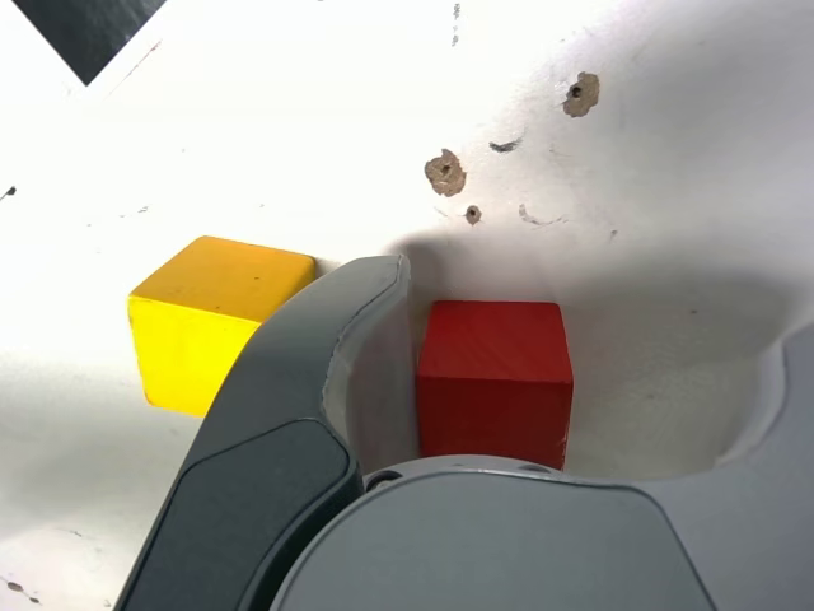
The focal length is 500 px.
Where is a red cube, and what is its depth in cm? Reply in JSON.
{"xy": [496, 381], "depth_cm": 12.2}
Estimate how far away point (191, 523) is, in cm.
6.3
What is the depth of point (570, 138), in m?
0.130
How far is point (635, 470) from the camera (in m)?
0.185
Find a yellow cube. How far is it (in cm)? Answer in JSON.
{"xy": [199, 308], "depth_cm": 12.9}
